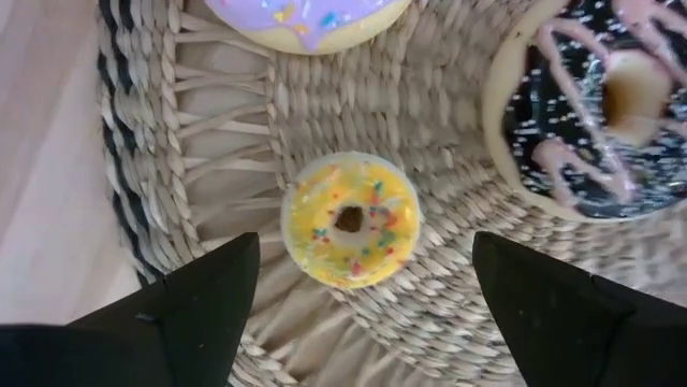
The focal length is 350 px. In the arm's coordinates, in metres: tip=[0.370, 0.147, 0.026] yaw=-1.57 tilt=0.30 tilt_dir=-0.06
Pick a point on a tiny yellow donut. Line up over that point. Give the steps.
Tiny yellow donut: at (351, 219)
Spot straight below the gripper: (372, 244)
Gap right in the picture ≈ -0.007 m
Gap up in the picture ≈ 0.008 m
Picture right, in the arm's axes = (cos(yaw), sin(yaw)) = (cos(-1.57), sin(-1.57)) = (0.001, -1.000)
Picture up, in the arm's axes = (-sin(yaw), cos(yaw)) = (1.000, 0.001)
Move = gap right * picture right + gap up * picture up = -0.007 * (0.001, -1.000) + 0.008 * (1.000, 0.001) = (0.008, 0.007) m
Target = tip + move = (0.370, 0.147) + (0.008, 0.007) = (0.378, 0.154) m
Distance to move = sqrt(0.008^2 + 0.007^2) = 0.011 m
Lined up to begin with (within 0.02 m)? 0.011 < 0.02, so yes
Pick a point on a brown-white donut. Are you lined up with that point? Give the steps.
Brown-white donut: at (586, 108)
Spot straight below the gripper: (372, 244)
Gap right in the picture ≈ 0.065 m
Gap up in the picture ≈ 0.044 m
Picture right, in the arm's axes = (cos(yaw), sin(yaw)) = (cos(-1.57), sin(-1.57)) = (0.001, -1.000)
Picture up, in the arm's axes = (-sin(yaw), cos(yaw)) = (1.000, 0.001)
Move = gap right * picture right + gap up * picture up = 0.065 * (0.001, -1.000) + 0.044 * (1.000, 0.001) = (0.044, -0.065) m
Target = tip + move = (0.370, 0.147) + (0.044, -0.065) = (0.414, 0.082) m
Distance to move = sqrt(0.044^2 + (-0.065)^2) = 0.078 m
Lined up (within 0.02 m)? 0.078 >= 0.02, so no
